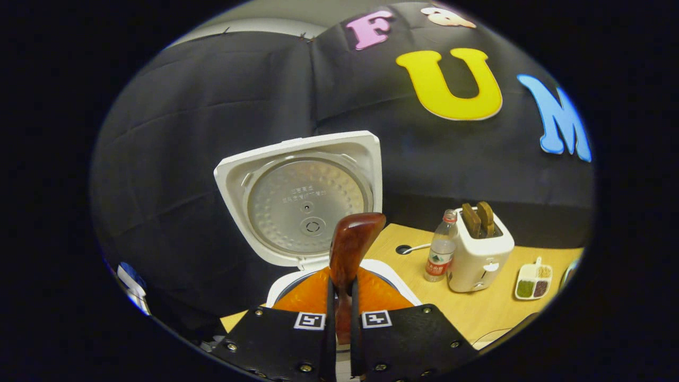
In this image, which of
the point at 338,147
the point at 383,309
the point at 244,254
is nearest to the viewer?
the point at 383,309

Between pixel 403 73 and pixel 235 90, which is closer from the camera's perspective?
pixel 403 73

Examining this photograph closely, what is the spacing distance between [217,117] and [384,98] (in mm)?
796

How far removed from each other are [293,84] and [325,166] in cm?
81.0

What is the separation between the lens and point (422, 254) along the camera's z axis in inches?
18.79

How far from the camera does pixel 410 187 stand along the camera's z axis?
0.570m

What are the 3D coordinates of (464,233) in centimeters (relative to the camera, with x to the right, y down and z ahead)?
(27.7, 10.1, 29.8)

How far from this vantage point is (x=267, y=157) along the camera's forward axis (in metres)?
0.204

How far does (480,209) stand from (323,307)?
0.423 meters

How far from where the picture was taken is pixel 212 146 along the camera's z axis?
24.93 inches

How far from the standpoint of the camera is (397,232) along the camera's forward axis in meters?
0.645

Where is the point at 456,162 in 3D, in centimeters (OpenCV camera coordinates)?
(35.8, -10.8, 43.4)

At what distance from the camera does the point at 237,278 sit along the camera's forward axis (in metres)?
0.730

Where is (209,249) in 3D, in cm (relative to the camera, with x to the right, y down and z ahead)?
(-67.7, 32.9, 64.0)

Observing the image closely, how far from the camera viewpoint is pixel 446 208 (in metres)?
0.502

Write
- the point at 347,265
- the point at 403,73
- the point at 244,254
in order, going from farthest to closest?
1. the point at 244,254
2. the point at 403,73
3. the point at 347,265

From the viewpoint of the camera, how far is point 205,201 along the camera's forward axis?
0.646 m

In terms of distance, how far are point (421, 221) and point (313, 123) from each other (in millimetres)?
678

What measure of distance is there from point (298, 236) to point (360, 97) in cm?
59.3

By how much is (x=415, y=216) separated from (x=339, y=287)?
56.6 centimetres

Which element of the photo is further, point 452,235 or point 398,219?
point 398,219

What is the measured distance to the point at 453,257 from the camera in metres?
0.322

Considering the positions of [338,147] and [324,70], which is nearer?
[338,147]
